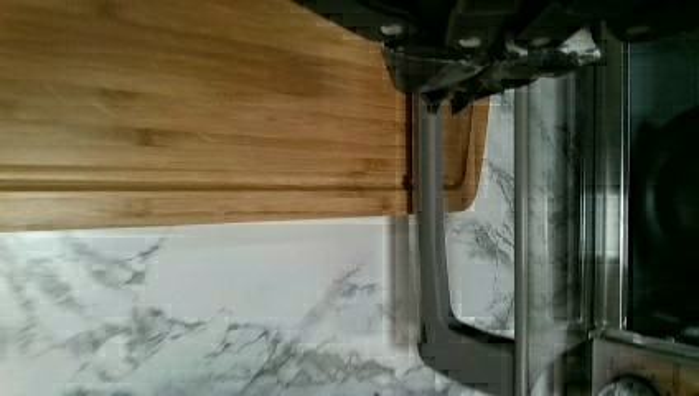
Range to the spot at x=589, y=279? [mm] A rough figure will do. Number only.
405
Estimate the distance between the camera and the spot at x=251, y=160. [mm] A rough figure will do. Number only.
239
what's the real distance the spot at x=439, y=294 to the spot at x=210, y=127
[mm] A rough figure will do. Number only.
151
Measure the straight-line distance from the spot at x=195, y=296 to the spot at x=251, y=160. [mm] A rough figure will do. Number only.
69
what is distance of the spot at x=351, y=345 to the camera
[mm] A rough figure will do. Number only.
296
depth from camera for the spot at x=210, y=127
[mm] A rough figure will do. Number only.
228
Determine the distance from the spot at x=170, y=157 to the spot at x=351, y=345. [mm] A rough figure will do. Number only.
151
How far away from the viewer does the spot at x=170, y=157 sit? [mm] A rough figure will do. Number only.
217
